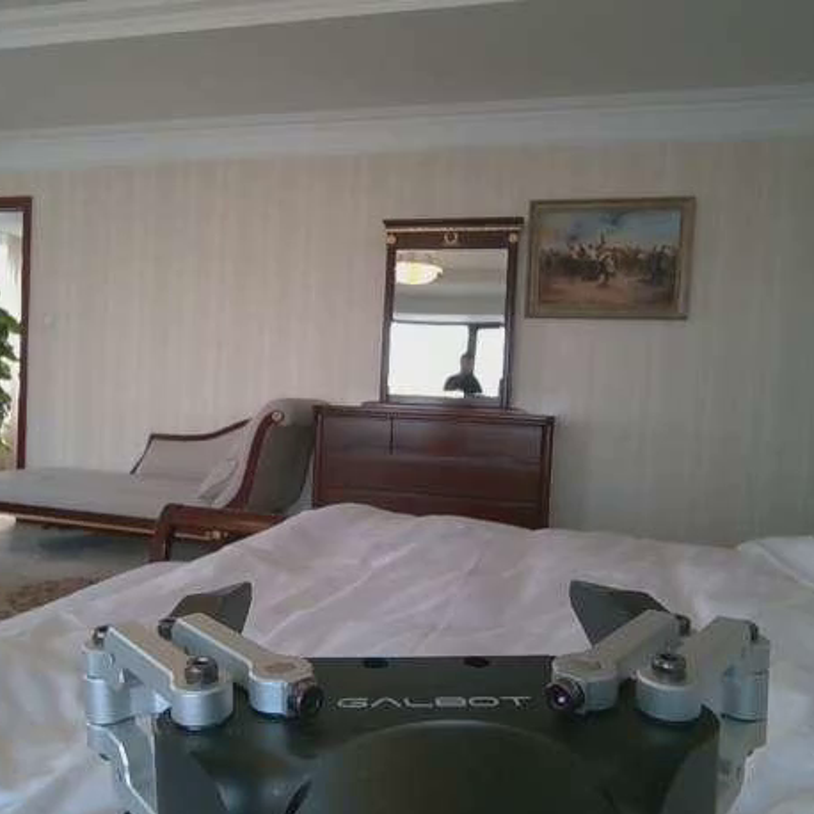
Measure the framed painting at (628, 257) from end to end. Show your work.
Physical span ≈ 77.6 cm
Edge pixels: (530, 257), (690, 257)
Apparent span = 690 − 530 = 160 px
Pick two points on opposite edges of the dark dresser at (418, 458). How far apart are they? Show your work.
Physical span ≈ 112.2 cm
Edge pixels: (316, 448), (550, 472)
Apparent span = √((550 − 316)² + (472 − 448)²) = 235 px
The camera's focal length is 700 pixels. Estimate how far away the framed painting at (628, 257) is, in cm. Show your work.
Distance = focal length × physical span ÷ apparent span = 700 × 77.6 ÷ 160 = 339.5 cm
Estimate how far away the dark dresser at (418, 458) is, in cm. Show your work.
Distance = focal length × physical span ÷ apparent span = 700 × 112.2 ÷ 235 = 334.2 cm
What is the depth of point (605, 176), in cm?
352.9
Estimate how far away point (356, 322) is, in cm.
387.4
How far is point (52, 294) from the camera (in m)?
4.323
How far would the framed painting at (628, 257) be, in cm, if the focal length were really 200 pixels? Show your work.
Distance = focal length × physical span ÷ apparent span = 200 × 77.6 ÷ 160 = 97.0 cm
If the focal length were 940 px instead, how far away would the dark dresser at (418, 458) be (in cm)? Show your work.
Distance = focal length × physical span ÷ apparent span = 940 × 112.2 ÷ 235 = 448.8 cm
